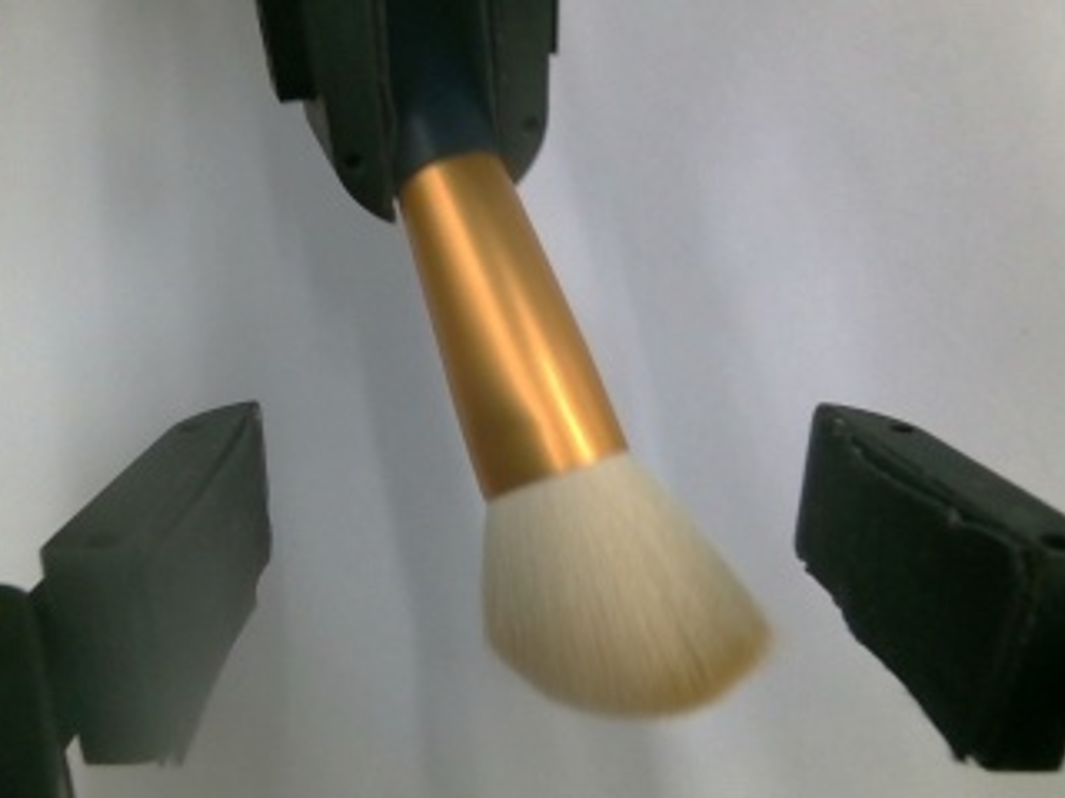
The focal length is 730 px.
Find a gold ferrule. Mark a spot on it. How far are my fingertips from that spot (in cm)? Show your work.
Where the fingertips would meet: at (525, 439), depth ≈ 11.2 cm
Gold ferrule: at (540, 423), depth ≈ 9.6 cm
Ahead = object depth - fingertip depth = 9.6 - 11.2 = -1.6 cm
Right of the fingertips ≈ 0.1 cm
Down from the fingertips ≈ -0.3 cm
Straight-line distance = √(ahead² + right² + down²) = √((-1.6)² + 0.1² + (-0.3)²) = 1.6 cm
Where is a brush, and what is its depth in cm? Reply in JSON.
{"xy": [624, 620], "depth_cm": 8.9}
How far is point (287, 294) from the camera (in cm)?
18.6
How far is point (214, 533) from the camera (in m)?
0.079
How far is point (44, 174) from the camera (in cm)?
19.4
